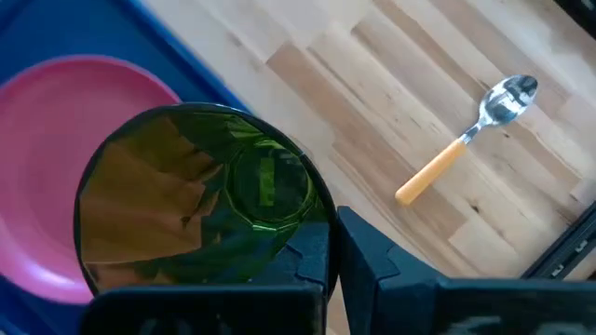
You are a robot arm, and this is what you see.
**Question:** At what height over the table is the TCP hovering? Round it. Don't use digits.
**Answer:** nine inches

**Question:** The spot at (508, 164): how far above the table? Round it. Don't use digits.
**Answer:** zero inches

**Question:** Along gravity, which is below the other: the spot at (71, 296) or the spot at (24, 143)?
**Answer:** the spot at (24, 143)

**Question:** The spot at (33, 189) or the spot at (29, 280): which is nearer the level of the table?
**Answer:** the spot at (33, 189)

